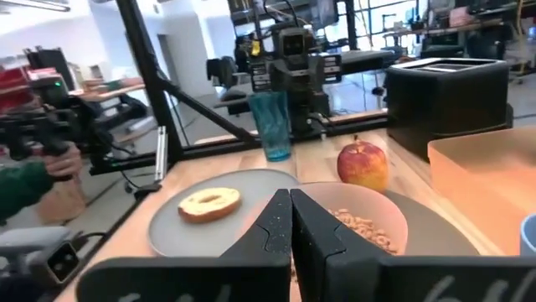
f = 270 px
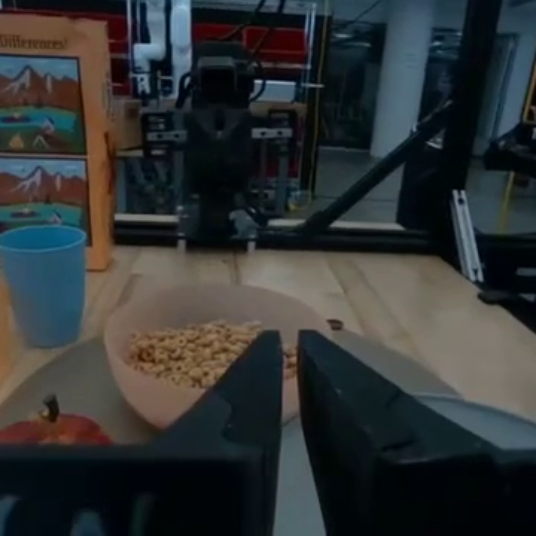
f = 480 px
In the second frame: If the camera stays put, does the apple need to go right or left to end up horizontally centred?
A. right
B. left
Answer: A.
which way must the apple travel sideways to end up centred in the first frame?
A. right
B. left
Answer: B.
